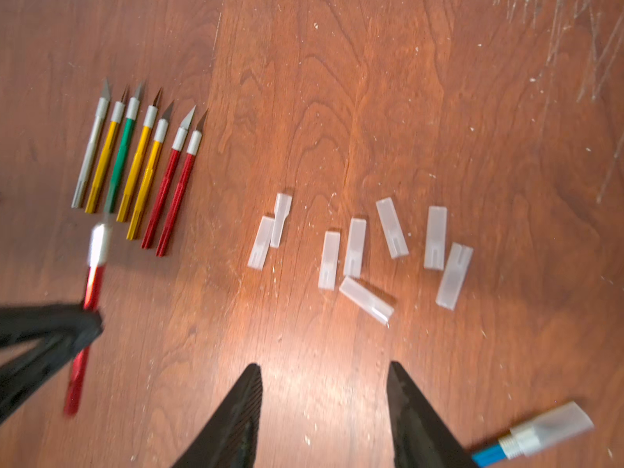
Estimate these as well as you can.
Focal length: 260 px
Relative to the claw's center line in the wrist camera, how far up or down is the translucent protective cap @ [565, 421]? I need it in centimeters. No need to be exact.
down 8 centimeters
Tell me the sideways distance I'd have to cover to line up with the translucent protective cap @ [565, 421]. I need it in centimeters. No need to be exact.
right 14 centimeters
